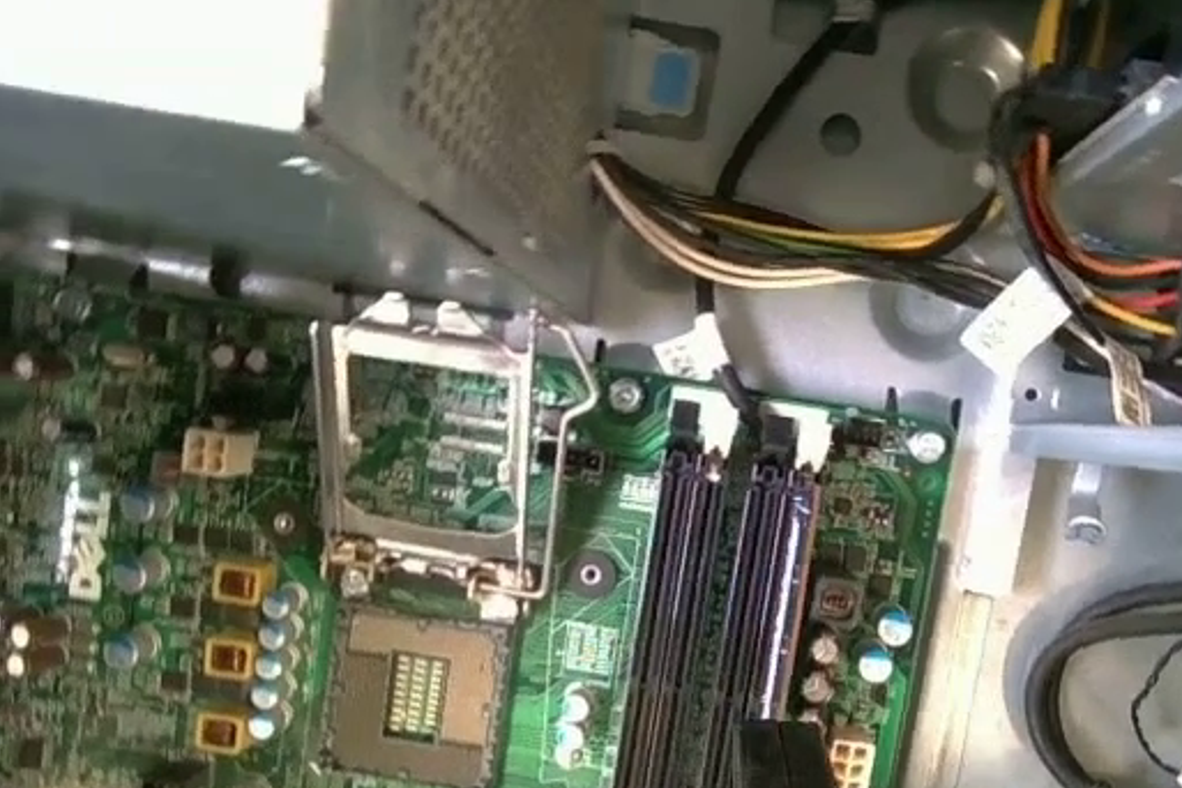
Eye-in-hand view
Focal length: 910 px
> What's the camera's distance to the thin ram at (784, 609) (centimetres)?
~19.7 cm
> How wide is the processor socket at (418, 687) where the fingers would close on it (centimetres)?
~4.0 cm
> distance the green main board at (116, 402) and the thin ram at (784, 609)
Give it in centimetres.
~16.5 cm
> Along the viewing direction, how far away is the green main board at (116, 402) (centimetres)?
~21.5 cm
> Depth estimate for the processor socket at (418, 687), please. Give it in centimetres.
~22.1 cm
